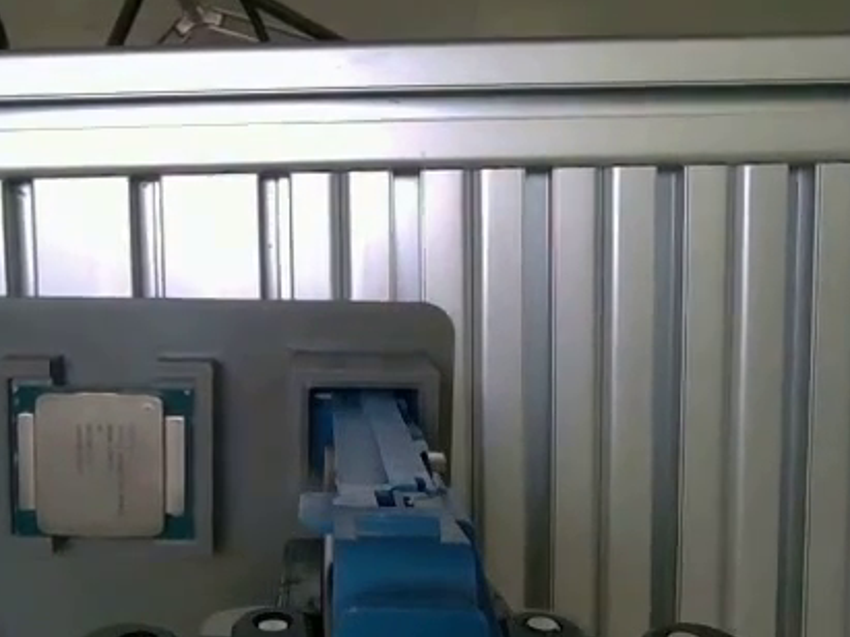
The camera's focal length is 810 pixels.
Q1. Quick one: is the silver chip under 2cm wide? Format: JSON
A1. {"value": false}

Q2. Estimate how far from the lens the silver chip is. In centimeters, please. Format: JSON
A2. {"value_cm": 23.1}

